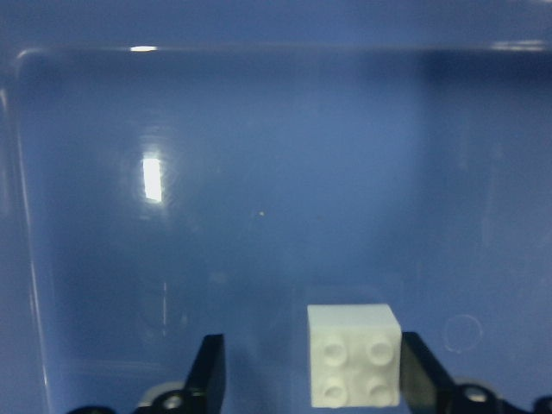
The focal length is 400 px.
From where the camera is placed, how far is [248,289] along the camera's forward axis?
160mm

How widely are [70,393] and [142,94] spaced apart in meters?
0.129

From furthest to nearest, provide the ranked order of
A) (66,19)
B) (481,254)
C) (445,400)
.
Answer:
(481,254), (66,19), (445,400)

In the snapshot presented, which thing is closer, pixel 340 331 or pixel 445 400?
pixel 445 400

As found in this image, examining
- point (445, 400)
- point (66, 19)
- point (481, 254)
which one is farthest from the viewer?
point (481, 254)

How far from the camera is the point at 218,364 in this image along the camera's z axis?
0.452 feet

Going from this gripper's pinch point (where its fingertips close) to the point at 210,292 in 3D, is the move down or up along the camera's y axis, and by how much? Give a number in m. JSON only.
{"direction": "up", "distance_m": 0.024}

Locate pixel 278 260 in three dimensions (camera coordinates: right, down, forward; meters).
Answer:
(0.000, 0.021, 0.158)

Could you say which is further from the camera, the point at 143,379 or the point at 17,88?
the point at 143,379

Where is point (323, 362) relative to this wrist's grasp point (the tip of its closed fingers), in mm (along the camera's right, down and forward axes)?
(3, -3, -18)

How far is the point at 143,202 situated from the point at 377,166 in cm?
9.0

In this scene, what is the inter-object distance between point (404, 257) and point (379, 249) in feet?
0.034

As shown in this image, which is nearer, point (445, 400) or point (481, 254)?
point (445, 400)

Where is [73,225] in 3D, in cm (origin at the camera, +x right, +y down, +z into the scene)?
(-8.0, 0.7, 15.6)

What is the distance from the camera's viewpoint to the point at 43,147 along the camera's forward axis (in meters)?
0.151

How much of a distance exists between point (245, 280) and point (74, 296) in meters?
0.070

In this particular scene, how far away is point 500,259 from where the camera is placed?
6.13 inches

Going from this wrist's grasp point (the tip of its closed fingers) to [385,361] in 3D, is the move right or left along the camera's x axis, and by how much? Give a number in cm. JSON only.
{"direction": "right", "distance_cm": 2.6}

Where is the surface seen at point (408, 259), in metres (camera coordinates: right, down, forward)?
(0.051, 0.020, 0.156)

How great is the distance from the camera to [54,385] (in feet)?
0.555

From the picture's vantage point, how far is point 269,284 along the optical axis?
6.28 inches

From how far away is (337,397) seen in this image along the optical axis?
143 mm

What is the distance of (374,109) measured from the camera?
0.146 meters

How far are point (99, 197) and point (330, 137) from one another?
91 mm

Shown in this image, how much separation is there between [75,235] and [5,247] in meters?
0.025

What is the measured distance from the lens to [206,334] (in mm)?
164

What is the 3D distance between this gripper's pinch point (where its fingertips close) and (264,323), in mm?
21
